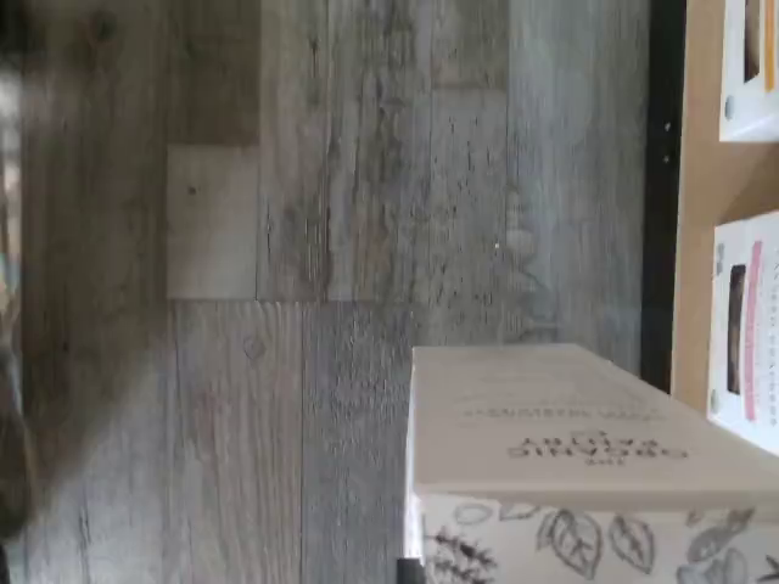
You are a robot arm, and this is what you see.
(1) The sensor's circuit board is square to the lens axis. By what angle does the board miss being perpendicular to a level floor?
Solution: ~89°
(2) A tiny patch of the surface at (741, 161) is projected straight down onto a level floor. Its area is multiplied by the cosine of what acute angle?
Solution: ~3°
